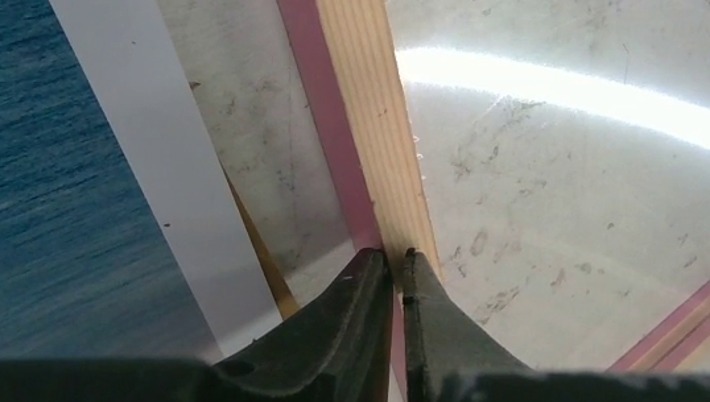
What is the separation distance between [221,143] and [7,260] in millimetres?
47

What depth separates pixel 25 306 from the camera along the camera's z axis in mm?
120

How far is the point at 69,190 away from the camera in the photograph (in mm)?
116

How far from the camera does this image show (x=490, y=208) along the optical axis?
7.44 inches

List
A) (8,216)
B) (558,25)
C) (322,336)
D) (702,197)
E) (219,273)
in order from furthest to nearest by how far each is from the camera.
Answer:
1. (702,197)
2. (558,25)
3. (219,273)
4. (8,216)
5. (322,336)

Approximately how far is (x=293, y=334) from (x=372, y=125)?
61 mm

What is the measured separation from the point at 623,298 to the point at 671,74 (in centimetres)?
11.0

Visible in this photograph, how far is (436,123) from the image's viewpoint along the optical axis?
16.3 cm

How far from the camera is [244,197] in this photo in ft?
0.462

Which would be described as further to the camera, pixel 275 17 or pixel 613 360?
pixel 613 360

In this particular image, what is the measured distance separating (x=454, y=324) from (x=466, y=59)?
0.092 m

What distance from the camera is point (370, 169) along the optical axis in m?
0.139

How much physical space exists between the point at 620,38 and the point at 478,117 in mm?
67

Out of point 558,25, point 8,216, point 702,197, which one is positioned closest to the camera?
point 8,216

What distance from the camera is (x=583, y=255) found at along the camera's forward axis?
0.230 meters

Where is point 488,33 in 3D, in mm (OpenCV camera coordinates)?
(39, -48, 160)

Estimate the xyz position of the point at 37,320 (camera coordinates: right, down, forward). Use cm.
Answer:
(-6.4, 2.4, 12.3)

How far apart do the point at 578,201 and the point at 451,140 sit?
0.076 meters

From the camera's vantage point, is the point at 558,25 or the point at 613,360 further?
the point at 613,360

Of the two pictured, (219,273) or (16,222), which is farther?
(219,273)

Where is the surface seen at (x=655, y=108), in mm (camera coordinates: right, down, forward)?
(121, -37, 218)

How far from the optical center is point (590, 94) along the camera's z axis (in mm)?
194

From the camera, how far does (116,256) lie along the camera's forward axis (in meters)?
0.125
